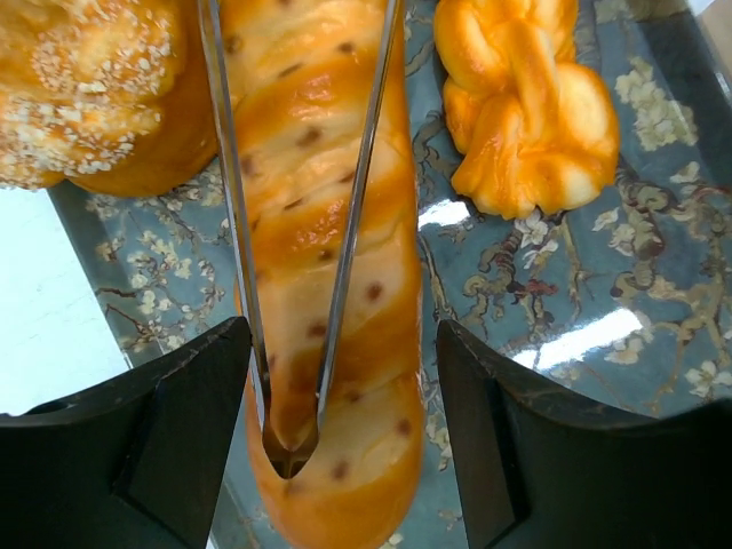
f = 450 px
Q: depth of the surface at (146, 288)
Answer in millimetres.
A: About 250 mm.
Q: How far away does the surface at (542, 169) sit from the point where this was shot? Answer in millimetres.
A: Maybe 188 mm.
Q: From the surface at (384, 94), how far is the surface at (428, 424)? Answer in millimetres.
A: The distance is about 158 mm.
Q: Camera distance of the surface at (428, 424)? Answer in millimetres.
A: Roughly 227 mm from the viewpoint.
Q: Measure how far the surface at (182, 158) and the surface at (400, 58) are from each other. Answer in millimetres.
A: Roughly 110 mm in a straight line.
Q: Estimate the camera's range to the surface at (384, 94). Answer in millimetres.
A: About 182 mm.
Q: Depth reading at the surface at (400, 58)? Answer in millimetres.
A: 189 mm from the camera.
